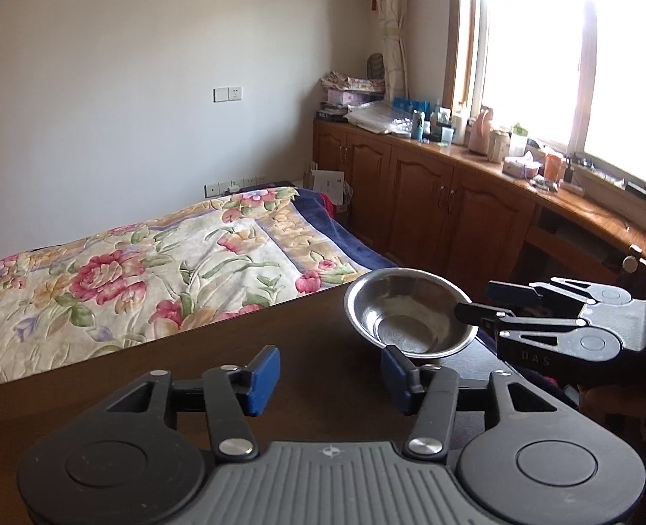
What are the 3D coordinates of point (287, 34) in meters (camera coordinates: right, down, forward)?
(-0.230, -1.399, 1.606)

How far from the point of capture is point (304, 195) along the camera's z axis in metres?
1.276

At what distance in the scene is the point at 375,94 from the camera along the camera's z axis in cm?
177.0

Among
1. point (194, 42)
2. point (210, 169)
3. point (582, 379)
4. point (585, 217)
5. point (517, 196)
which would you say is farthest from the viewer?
point (210, 169)

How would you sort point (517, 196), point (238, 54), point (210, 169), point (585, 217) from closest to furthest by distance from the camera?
point (585, 217) → point (517, 196) → point (238, 54) → point (210, 169)

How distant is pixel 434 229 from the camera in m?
1.377

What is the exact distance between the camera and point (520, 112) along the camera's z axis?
1.287 m

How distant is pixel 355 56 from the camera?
187.4 cm

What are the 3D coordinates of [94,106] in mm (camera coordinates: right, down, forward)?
(-1233, -862, 1256)

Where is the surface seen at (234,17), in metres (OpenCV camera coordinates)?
(-0.516, -1.410, 1.401)

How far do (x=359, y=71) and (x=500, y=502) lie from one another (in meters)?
2.362

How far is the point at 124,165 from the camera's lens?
4.986 feet

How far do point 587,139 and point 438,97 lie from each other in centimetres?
85.4

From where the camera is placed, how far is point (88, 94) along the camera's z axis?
1205 mm

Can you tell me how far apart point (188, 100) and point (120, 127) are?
1.354 ft

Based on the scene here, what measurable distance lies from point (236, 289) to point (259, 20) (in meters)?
1.654

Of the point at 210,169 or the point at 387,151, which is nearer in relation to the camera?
the point at 387,151

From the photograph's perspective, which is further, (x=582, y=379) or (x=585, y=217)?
(x=585, y=217)

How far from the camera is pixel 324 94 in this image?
1.927 m

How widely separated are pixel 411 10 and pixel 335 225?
1518mm

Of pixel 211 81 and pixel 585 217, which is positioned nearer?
pixel 585 217

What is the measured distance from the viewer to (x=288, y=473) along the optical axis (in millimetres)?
51

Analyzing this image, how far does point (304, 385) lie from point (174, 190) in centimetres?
181.6
